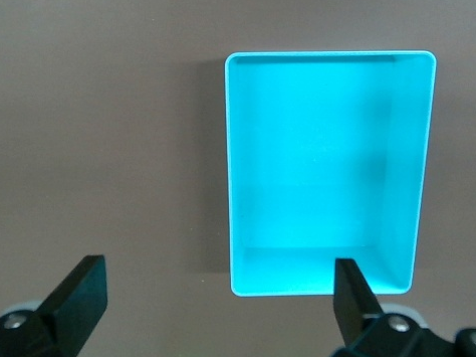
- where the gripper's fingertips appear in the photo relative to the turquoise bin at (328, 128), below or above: below
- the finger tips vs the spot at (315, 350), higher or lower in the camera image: higher
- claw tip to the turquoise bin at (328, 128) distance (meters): 0.42
